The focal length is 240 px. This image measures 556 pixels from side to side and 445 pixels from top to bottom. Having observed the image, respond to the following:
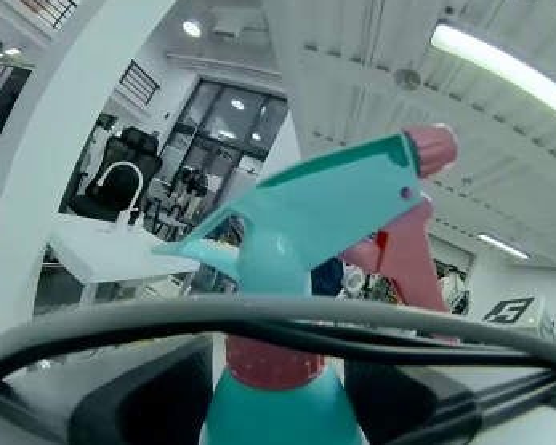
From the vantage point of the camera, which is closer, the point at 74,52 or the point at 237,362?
the point at 237,362

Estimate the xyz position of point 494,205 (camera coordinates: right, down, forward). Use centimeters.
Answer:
(336.8, -26.0, 304.7)

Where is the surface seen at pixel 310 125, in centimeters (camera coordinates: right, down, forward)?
(48.5, -146.1, 347.8)

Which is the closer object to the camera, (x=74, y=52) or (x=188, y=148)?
(x=74, y=52)

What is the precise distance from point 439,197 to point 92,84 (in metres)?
4.709

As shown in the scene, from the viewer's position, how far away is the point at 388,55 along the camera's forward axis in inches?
66.88

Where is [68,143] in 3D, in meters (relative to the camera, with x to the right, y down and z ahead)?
(-0.648, -0.246, 0.586)

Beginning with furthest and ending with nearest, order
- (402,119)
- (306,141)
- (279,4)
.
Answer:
(306,141), (402,119), (279,4)

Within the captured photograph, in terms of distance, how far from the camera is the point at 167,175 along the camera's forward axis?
6.653 m

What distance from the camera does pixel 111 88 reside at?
64.0cm

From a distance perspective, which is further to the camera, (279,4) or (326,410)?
(279,4)

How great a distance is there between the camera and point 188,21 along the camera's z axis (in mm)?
4995

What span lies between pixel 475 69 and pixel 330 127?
2148 mm

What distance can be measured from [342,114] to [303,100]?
0.568 metres

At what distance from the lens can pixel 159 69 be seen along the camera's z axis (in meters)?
6.373

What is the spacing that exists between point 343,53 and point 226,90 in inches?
226.55

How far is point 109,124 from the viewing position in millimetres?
5786

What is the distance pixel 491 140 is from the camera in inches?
71.40

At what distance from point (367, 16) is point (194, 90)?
6.777 m

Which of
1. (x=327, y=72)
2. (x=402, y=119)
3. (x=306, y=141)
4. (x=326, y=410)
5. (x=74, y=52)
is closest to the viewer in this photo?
(x=326, y=410)

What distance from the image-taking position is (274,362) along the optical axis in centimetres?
7.0

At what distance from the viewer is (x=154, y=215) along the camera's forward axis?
7.632ft

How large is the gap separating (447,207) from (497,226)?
1.033 meters
